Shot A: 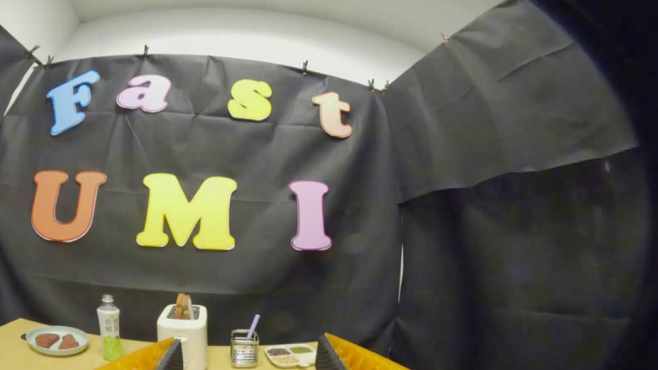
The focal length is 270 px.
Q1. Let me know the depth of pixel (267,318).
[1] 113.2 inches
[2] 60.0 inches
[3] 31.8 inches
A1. 3

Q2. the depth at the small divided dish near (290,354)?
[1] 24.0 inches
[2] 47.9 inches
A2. 1

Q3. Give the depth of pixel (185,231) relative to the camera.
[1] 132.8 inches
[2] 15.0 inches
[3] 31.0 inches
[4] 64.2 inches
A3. 3

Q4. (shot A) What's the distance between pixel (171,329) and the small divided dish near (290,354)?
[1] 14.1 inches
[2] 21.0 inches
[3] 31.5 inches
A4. 1

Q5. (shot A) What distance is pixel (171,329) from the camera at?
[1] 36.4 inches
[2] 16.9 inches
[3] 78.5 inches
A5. 2

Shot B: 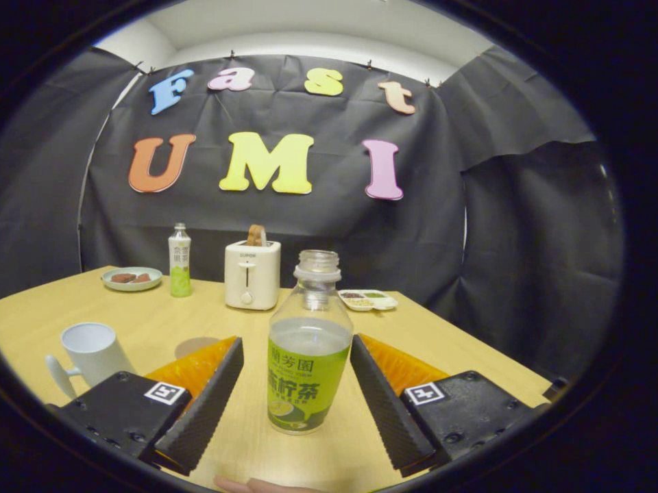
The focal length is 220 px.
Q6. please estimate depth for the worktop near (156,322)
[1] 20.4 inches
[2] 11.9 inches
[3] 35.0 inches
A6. 2

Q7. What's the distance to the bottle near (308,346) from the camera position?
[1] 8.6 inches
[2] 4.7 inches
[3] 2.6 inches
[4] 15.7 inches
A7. 2

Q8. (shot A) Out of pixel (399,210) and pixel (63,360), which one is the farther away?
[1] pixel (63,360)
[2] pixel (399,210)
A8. 2

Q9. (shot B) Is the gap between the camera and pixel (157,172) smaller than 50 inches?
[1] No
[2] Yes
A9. 2

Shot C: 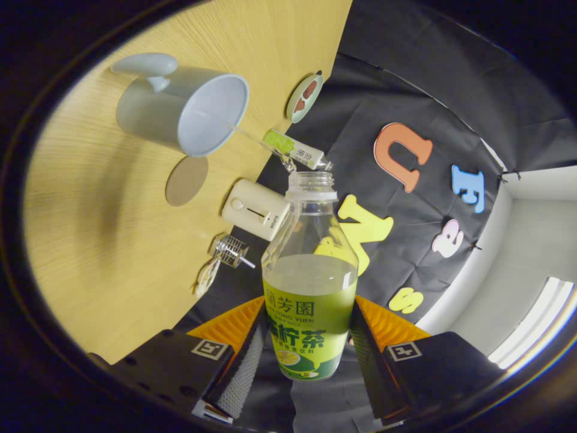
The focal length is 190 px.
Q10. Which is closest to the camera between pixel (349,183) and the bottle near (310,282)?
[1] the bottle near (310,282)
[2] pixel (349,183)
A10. 1

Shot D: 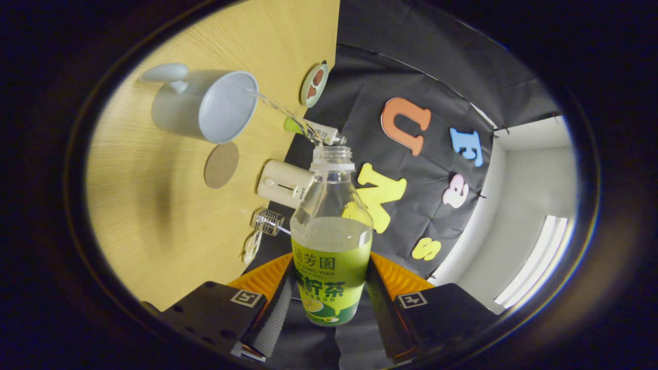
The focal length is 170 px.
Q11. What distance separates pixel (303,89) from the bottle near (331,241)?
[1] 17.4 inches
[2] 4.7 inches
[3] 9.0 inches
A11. 1

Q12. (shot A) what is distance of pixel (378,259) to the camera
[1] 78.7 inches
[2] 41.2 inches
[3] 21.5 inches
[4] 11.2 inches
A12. 2

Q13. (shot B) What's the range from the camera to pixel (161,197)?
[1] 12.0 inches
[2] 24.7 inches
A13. 2

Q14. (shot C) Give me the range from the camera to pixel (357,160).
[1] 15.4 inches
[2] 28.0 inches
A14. 2

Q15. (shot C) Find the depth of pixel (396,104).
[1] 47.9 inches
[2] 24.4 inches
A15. 2

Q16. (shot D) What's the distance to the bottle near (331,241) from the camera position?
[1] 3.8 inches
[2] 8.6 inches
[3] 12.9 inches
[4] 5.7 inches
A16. 1

